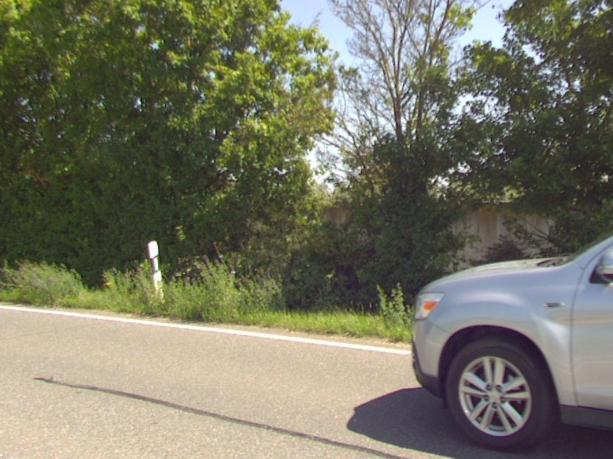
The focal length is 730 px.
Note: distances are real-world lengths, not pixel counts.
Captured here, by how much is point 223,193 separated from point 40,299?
3823 millimetres

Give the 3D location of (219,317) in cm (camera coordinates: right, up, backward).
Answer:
(-109, -110, -946)

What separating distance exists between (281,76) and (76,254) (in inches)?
213

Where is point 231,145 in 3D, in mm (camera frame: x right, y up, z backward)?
(-1297, 1448, -12950)

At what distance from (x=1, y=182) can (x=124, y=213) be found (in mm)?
4384

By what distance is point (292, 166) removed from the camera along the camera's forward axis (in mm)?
13159

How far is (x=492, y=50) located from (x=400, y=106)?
219cm

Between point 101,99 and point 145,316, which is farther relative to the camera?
point 101,99

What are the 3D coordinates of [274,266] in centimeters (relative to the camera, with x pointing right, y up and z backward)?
(-49, -58, -1170)

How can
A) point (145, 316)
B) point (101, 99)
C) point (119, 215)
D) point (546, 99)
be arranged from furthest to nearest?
point (101, 99) → point (119, 215) → point (145, 316) → point (546, 99)

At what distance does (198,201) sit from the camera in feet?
44.9

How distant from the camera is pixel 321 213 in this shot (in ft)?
45.4

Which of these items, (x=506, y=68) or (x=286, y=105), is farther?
(x=286, y=105)

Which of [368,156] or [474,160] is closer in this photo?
[474,160]

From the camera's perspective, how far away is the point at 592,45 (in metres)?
9.05

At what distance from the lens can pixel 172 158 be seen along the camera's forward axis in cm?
1375

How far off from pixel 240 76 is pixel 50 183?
5.39 meters

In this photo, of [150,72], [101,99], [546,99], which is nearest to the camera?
[546,99]

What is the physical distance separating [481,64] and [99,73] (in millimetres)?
7634

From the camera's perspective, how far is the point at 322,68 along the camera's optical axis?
12117 mm

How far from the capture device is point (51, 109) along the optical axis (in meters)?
16.1

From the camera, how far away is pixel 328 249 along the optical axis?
11115 mm

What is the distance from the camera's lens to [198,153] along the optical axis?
13.1 meters
